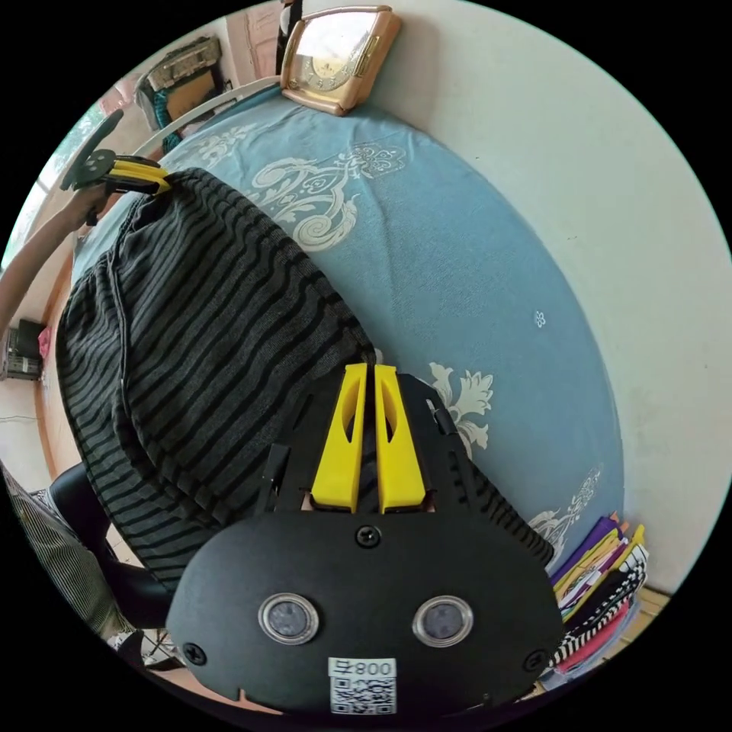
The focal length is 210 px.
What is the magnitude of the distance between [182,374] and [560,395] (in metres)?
0.57

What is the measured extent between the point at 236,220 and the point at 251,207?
2.7cm

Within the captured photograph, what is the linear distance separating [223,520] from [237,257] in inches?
13.50

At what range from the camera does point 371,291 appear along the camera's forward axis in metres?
0.26

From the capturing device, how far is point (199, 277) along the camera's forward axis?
0.744 ft

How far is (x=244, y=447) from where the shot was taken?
22.5 centimetres

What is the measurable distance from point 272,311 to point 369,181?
0.27 metres

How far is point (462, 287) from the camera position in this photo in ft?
0.88

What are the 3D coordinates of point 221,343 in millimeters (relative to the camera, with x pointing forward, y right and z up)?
(231, -187, 37)

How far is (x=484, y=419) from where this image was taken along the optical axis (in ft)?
0.85

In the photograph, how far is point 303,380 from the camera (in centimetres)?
22.6

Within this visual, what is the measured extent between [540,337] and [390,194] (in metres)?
0.33

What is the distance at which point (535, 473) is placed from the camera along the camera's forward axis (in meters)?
0.26

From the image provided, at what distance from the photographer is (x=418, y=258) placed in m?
0.27

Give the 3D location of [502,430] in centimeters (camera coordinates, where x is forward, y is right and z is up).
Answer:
(26.1, 18.8, -8.1)

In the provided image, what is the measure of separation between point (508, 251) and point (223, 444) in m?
0.51

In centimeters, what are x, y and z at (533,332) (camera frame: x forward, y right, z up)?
(27.3, 25.5, 6.4)

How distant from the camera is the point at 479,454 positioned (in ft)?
0.84
